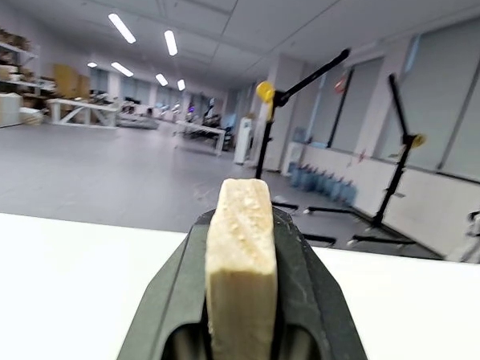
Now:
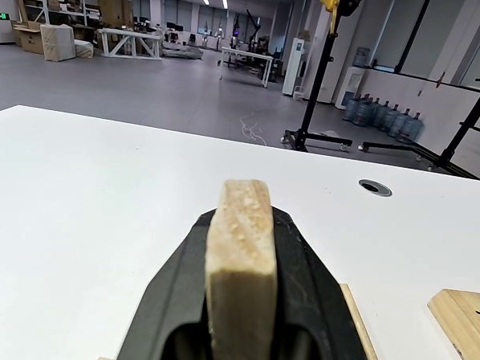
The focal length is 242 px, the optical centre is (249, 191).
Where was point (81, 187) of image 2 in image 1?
out of view
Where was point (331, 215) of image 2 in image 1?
hidden
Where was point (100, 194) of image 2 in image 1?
out of view
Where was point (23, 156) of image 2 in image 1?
out of view
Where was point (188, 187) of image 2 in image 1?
[94, 300]
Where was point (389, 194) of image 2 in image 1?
hidden
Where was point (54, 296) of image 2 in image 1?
out of view
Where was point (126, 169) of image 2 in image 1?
[24, 282]
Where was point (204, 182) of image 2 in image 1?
[115, 290]
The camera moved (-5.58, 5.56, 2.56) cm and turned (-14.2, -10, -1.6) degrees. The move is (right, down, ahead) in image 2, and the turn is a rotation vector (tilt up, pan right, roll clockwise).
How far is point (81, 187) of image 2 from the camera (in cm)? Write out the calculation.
In image 1: out of view, so can't triangulate
Estimated depth ~ 29.9 cm
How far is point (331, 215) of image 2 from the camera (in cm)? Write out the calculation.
In image 1: hidden, so can't triangulate
Estimated depth ~ 34.4 cm
